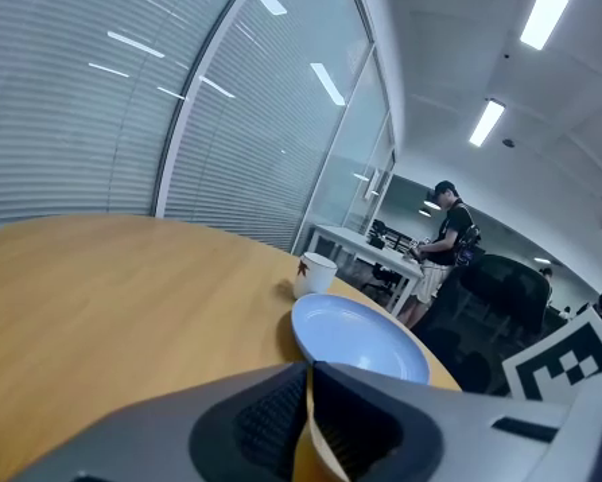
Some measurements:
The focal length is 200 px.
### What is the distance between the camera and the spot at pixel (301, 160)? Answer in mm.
Roughly 1267 mm from the viewpoint.

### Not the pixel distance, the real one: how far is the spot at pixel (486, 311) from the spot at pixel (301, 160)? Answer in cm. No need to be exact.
Around 123 cm, point to point.

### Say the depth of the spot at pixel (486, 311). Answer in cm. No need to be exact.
I'd say 53 cm.

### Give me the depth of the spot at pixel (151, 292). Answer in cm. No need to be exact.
Maybe 26 cm.

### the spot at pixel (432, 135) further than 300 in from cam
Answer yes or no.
No.

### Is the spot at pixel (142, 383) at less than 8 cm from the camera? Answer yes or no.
No.

